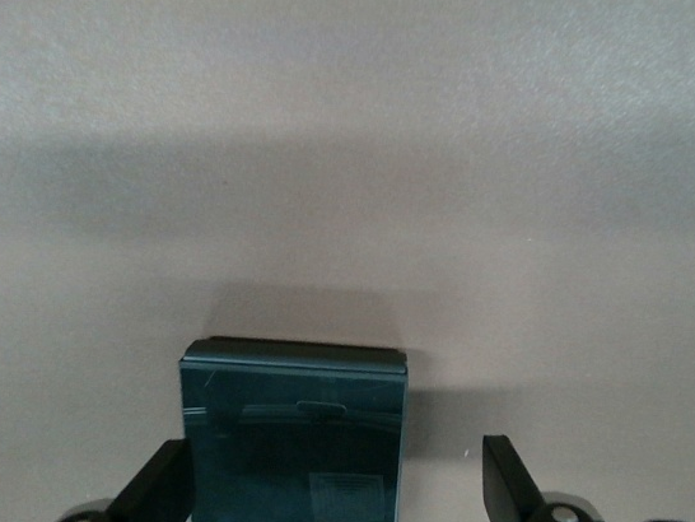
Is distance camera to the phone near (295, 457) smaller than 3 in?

no

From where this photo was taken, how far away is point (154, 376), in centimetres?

Close to 17.3 cm.

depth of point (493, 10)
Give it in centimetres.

Point (493, 10) sits about 13.5 cm away.

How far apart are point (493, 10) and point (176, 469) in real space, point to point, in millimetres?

About 155 mm apart.

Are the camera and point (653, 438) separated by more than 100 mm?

yes

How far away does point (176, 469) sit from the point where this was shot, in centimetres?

Depth: 13.8 cm.

